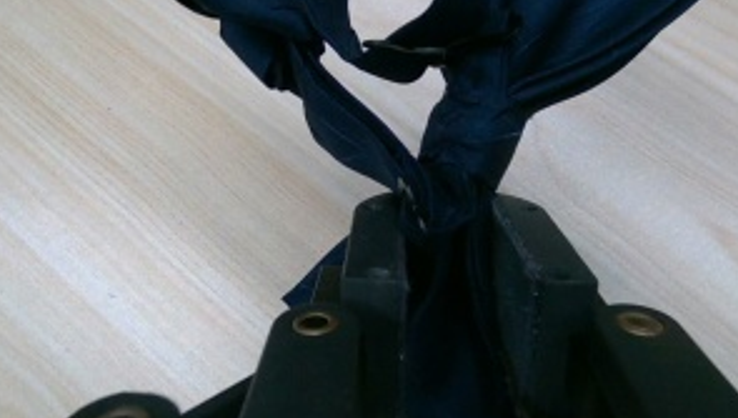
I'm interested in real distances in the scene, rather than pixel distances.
Could you work out the distance between point (516, 13) and point (714, 344)? Tell me briefly.
=> ~13.5 cm
Please tell me the depth of point (233, 138) as seen from the camera. Tell me briefly.
=> About 19.9 cm from the camera.
Depth ordering question: point (286, 336) in front of point (146, 26) relative to the camera?
=> yes
Based on this photo, what's the distance between point (233, 138) and point (536, 261)? Tell me briefly.
=> 14.7 cm or so.
Not the pixel distance, the real one: how far is point (146, 26) from point (614, 211)? Tell me briefly.
=> It comes to 18.7 cm.
Need depth of point (614, 211) from the camera. Tell me briefly.
=> Close to 17.8 cm.
Checking: how far is point (714, 344) from my camera right now? Tell me briefly.
=> Close to 16.5 cm.
